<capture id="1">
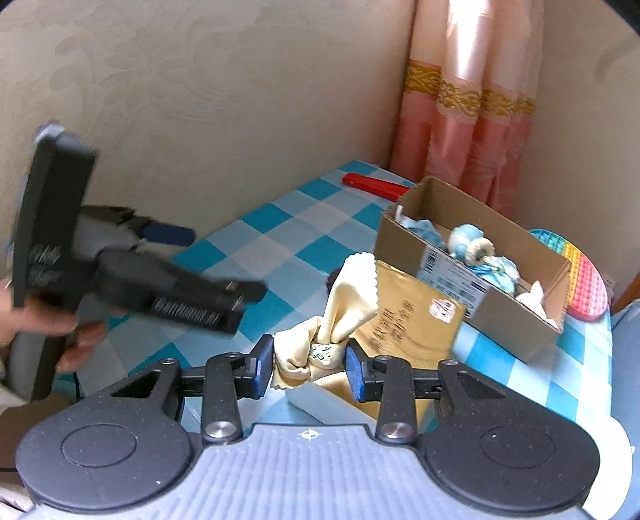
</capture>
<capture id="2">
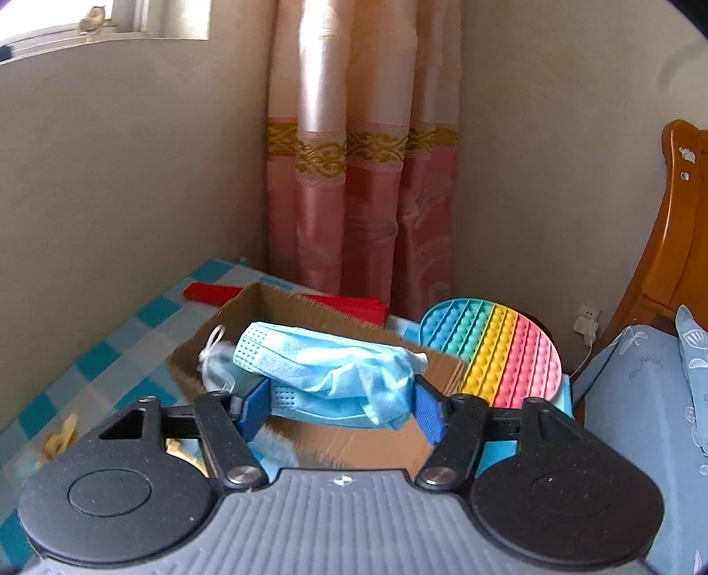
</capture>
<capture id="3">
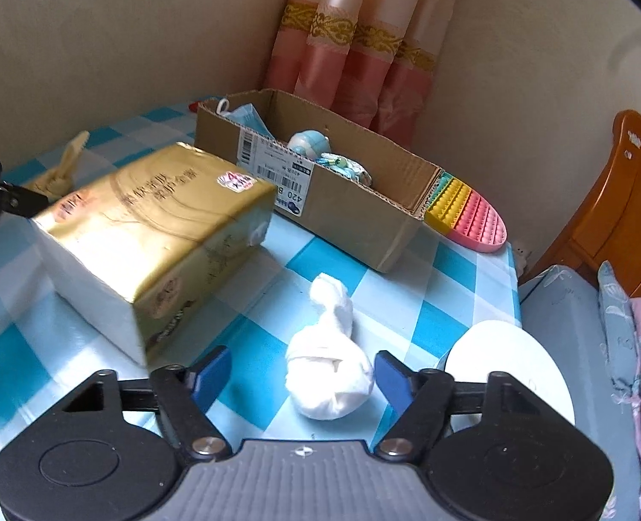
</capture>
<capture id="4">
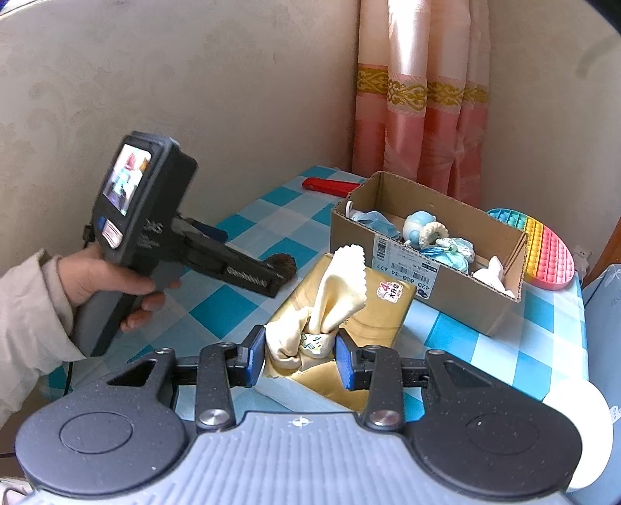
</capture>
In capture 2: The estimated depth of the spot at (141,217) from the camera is 36 cm.
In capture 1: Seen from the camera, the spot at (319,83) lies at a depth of 37 cm.
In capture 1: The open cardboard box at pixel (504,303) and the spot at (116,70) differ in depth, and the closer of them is the spot at (116,70).
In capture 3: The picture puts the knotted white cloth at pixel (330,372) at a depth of 15 cm.
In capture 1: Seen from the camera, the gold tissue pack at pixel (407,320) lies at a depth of 22 cm.
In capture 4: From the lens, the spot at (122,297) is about 19 cm away.
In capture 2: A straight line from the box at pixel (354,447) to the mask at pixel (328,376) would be 19 cm long.
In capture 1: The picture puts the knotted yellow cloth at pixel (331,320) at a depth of 13 cm.
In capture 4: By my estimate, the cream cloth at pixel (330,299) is 13 cm from the camera.
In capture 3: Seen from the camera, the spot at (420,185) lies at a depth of 34 cm.
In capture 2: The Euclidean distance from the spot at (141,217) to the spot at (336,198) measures 27 cm.
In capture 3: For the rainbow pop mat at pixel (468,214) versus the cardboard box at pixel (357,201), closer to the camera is the cardboard box.
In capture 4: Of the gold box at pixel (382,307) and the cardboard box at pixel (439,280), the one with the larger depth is the cardboard box.
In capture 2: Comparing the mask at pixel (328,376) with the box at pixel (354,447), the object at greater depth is the box.
